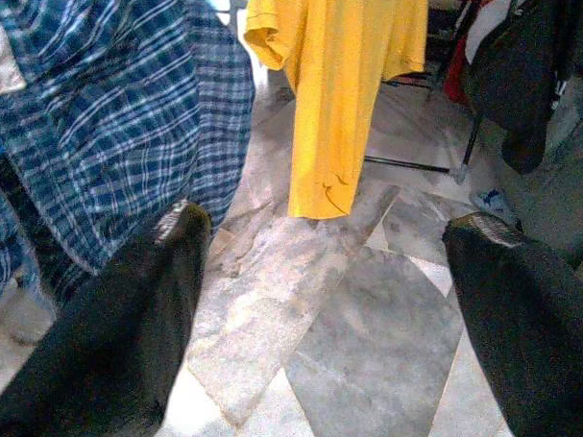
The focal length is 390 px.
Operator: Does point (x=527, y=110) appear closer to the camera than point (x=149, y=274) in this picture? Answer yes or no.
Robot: No.
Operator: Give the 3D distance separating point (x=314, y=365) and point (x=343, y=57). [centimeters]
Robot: Around 59.2 centimetres.
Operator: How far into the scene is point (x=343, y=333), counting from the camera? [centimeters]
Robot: Around 82.3 centimetres.
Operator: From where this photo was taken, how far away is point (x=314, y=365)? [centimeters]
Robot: Around 77.4 centimetres.
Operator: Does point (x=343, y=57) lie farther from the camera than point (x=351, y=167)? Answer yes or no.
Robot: No.
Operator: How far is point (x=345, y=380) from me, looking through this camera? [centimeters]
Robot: Around 75.6 centimetres.
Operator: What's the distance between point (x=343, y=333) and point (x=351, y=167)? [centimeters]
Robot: Around 36.6 centimetres.
